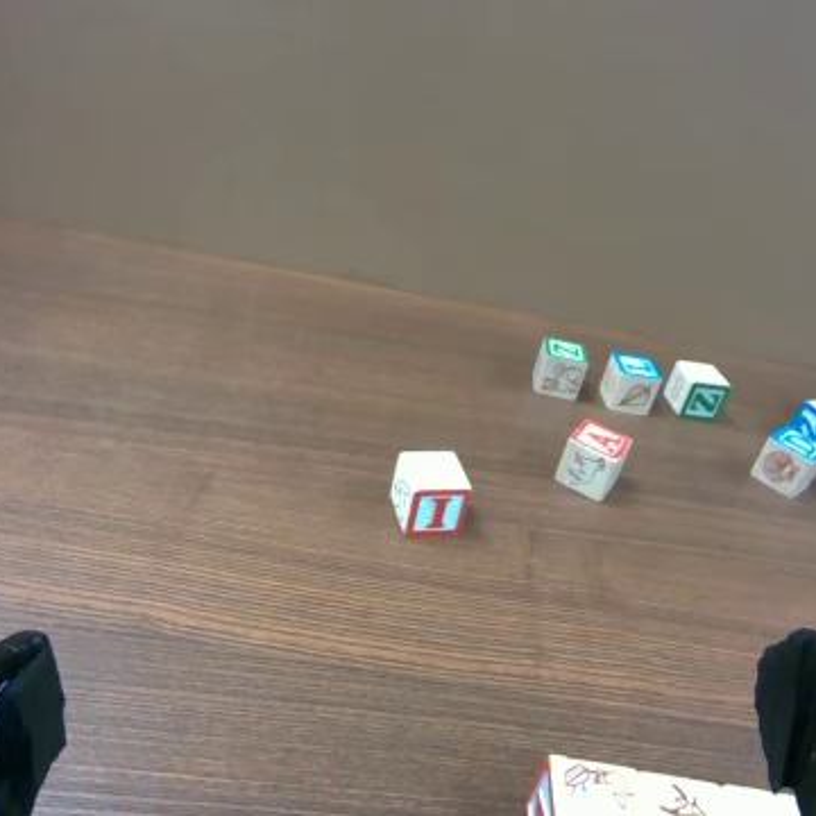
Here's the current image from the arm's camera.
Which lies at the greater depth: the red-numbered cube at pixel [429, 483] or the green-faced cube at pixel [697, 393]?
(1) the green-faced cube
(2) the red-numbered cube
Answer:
(1)
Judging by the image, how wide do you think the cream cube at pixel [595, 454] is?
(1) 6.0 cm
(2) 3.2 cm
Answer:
(2)
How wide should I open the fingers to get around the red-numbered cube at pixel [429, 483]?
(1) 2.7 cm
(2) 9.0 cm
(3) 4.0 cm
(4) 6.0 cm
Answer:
(3)
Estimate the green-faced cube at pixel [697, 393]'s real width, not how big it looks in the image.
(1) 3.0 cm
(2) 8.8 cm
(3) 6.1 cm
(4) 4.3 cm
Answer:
(4)
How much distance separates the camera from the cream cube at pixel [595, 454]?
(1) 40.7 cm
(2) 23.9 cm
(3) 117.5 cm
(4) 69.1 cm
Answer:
(1)
